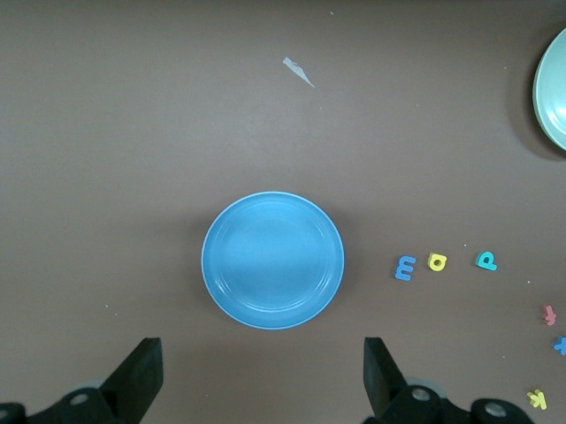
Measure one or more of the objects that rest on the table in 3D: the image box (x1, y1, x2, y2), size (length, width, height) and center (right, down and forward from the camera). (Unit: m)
blue plate: [202, 192, 344, 329]; [0.194, 0.193, 0.020]; [-0.014, 0.070, 0.490] m

